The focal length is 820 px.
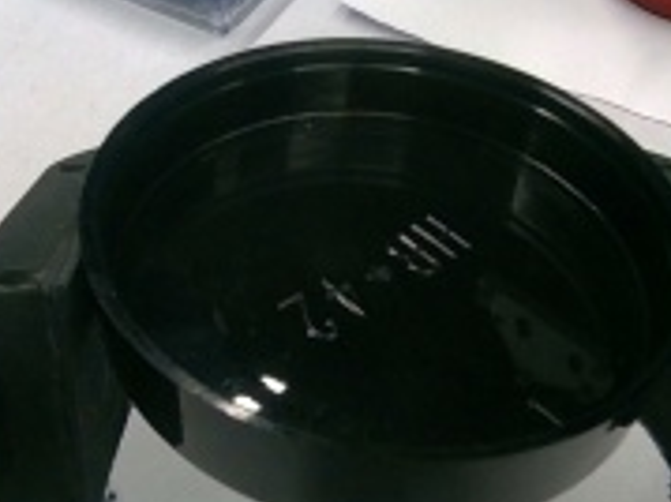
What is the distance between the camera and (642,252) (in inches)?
3.66

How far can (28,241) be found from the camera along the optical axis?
81 millimetres

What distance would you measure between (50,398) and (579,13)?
0.522ft

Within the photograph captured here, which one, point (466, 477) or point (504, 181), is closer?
point (466, 477)

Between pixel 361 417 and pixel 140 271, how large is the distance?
3.1cm

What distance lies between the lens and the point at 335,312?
0.314 ft

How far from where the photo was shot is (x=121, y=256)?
0.094 m

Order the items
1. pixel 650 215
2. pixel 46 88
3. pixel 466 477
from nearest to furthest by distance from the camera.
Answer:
pixel 466 477 → pixel 650 215 → pixel 46 88

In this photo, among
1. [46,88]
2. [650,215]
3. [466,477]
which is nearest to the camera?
[466,477]

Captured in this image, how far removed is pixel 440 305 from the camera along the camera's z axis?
0.097 metres

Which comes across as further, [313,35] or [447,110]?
[313,35]

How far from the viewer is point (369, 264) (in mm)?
100

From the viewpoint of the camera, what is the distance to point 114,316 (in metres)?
0.075

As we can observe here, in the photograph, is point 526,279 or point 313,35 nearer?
point 526,279

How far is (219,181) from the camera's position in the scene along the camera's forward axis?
0.347ft

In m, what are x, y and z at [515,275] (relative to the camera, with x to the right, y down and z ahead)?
(0.022, 0.003, 0.100)

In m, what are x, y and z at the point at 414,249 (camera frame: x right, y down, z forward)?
(0.010, 0.000, 0.102)

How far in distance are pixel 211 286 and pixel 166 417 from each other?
0.025 m

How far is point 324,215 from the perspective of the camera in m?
0.105

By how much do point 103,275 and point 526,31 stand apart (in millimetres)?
140

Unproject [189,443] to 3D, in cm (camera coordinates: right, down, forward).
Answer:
(-1.4, 1.8, 7.5)

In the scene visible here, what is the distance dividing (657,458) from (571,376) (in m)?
0.055

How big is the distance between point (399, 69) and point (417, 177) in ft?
0.047
